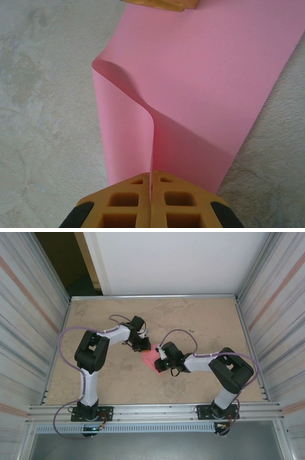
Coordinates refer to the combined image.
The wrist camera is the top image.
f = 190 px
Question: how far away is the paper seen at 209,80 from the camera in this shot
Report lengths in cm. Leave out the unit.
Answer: 9.0

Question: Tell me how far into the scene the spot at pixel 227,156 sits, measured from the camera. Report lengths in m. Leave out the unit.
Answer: 0.085

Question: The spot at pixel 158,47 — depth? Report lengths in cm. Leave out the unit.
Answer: 10.4

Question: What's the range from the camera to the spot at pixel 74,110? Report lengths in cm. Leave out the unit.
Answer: 13.1

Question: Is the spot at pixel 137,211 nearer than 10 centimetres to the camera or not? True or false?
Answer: True

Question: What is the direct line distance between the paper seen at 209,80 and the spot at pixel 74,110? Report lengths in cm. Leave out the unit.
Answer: 9.3

